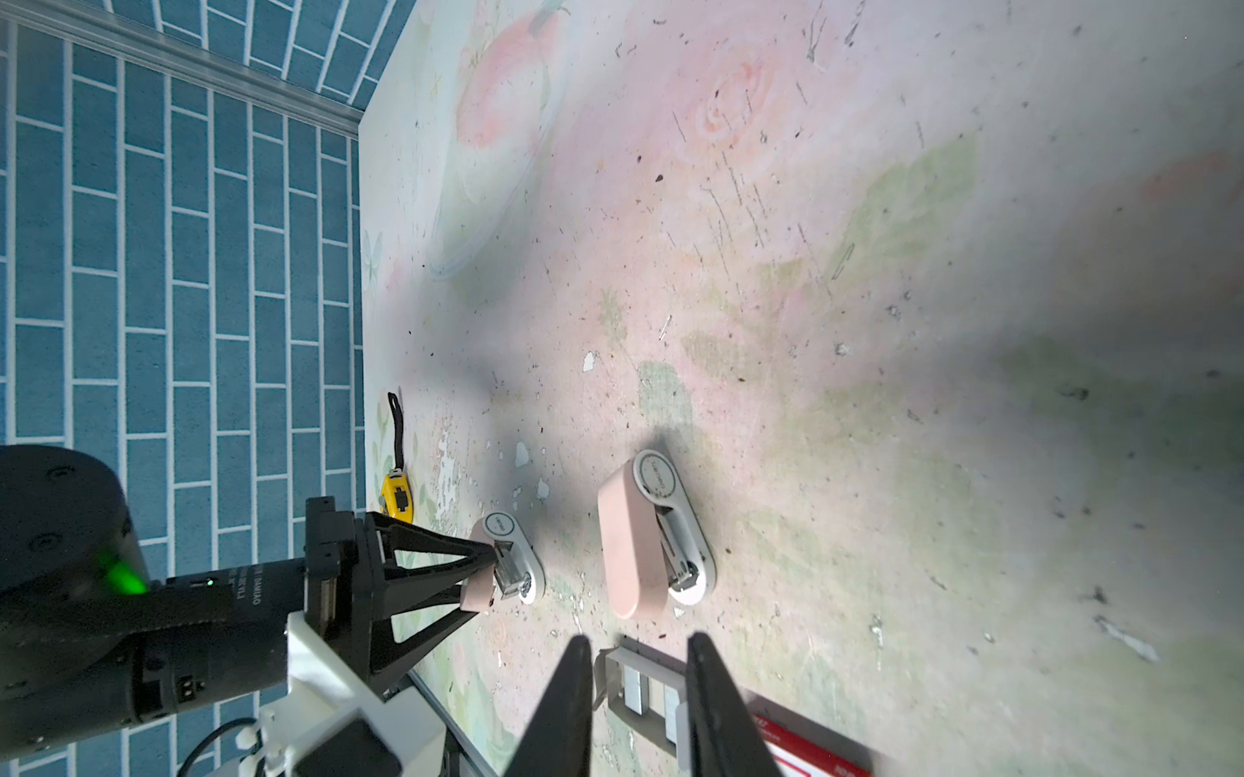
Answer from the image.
- Does the small pink-and-white stapler at 658,557 fit in 100 millimetres of space side to side? (yes/no)
- Yes.
- From where this photo was taken, how far away is the small pink-and-white stapler at 658,557? In millimetres, please.
- About 182 millimetres.
